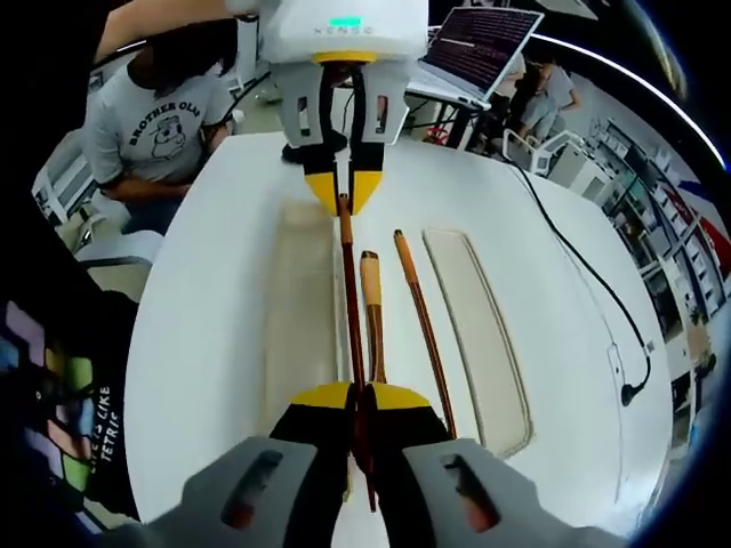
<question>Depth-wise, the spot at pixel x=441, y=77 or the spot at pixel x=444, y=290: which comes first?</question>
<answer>The spot at pixel x=444, y=290.</answer>
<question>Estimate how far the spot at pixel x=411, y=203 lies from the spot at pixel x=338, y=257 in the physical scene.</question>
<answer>12.1 cm.</answer>
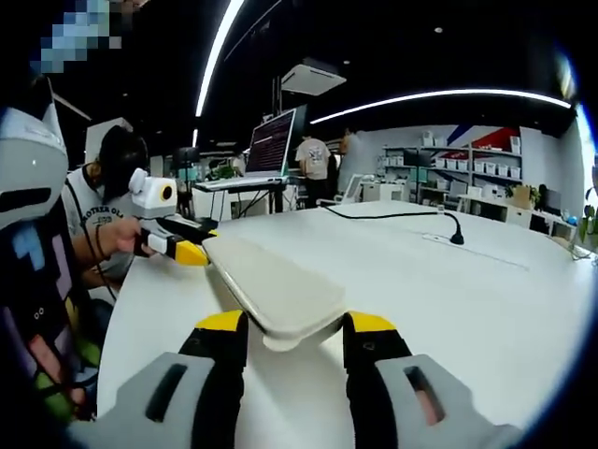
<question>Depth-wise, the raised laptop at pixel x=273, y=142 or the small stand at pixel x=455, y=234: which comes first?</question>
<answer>The small stand.</answer>
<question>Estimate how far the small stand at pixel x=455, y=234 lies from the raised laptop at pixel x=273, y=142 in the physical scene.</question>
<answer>63.0 cm.</answer>
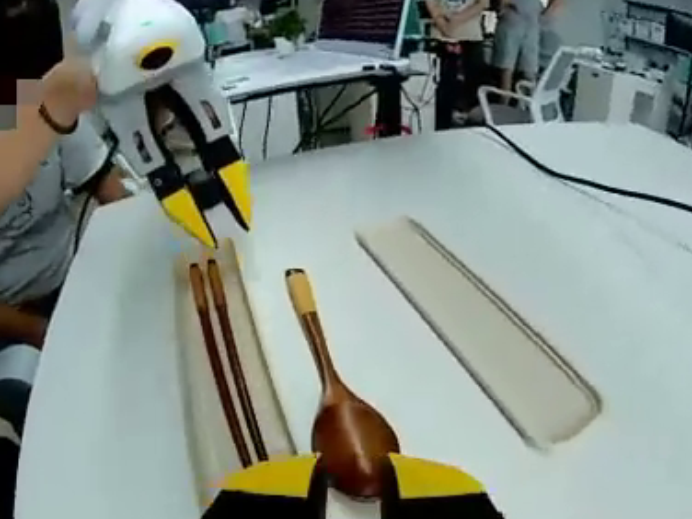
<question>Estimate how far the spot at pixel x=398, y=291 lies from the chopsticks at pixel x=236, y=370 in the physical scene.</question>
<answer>12.1 cm.</answer>
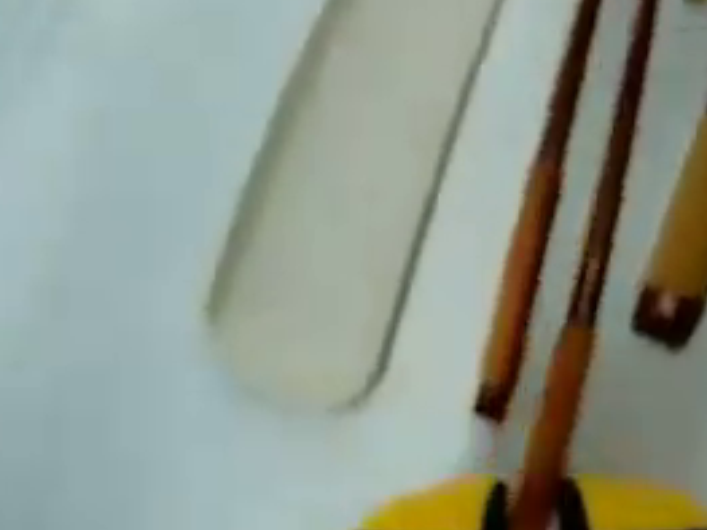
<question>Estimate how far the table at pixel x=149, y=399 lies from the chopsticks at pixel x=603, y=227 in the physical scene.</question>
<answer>14.1 cm.</answer>
